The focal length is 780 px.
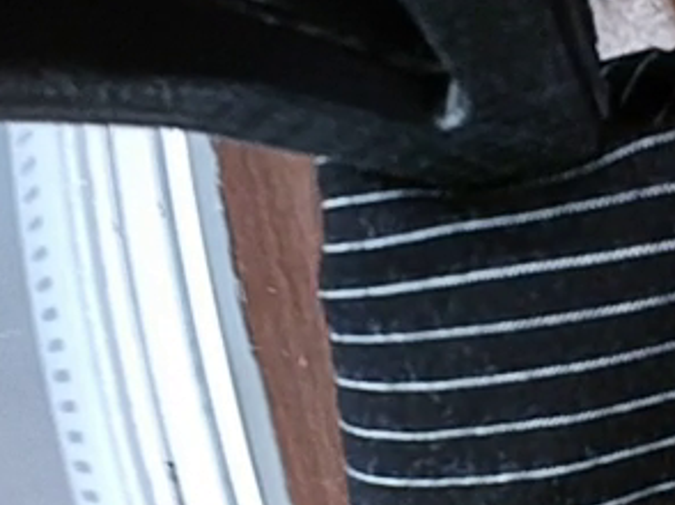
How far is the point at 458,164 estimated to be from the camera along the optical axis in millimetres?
70

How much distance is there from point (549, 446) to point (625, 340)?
0.012 meters

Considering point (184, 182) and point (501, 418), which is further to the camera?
point (184, 182)

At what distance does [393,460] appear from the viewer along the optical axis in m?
0.074

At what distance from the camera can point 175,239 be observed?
0.206m

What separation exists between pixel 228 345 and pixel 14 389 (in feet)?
0.601

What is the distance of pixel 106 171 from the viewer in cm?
23.1

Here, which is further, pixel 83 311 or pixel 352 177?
pixel 83 311

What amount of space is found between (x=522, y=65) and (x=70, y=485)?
280 millimetres

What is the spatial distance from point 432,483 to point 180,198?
0.143m

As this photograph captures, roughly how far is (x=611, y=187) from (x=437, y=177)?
1.7 centimetres

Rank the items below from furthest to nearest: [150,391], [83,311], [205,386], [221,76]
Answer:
[83,311]
[150,391]
[205,386]
[221,76]

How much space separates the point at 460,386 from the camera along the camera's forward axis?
0.238 ft

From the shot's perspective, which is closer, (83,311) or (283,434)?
(283,434)

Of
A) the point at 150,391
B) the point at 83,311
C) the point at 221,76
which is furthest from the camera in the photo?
the point at 83,311

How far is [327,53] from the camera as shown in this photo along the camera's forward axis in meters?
0.063

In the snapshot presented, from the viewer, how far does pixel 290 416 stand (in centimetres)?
17.7

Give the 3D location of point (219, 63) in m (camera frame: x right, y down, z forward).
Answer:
(-0.010, -0.015, 0.061)

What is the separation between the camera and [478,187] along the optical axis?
7.3 cm

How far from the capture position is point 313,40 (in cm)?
6.3

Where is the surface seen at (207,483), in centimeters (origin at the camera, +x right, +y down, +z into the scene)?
(-3.7, 6.3, 20.8)

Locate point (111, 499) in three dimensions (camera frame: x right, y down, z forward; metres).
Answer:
(-0.080, 0.084, 0.256)
